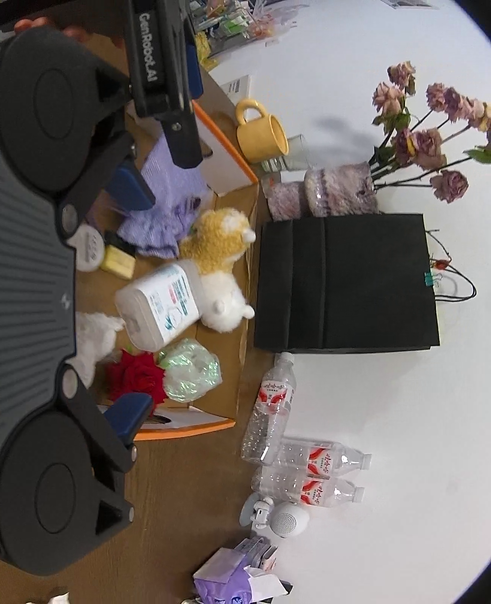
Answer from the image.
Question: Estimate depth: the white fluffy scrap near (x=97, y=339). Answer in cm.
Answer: It's 20.3 cm away.

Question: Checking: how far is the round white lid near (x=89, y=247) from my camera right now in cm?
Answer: Its depth is about 21.9 cm.

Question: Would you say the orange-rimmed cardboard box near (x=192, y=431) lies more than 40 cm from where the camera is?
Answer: No

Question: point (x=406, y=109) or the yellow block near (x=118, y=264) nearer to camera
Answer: The yellow block near (x=118, y=264) sits closer.

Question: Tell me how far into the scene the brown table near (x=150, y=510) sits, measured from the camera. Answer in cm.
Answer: The depth is 26.6 cm.

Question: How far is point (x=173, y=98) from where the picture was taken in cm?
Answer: Its depth is about 11.0 cm.

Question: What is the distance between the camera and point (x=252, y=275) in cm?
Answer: It's 51.7 cm away.

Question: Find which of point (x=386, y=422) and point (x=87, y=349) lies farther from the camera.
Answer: Point (x=386, y=422) is the more distant one.

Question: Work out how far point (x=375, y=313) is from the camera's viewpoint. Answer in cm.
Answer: 40.8 cm.

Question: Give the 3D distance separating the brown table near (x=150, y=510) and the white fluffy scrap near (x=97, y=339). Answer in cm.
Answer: About 23.2 cm, straight-line.

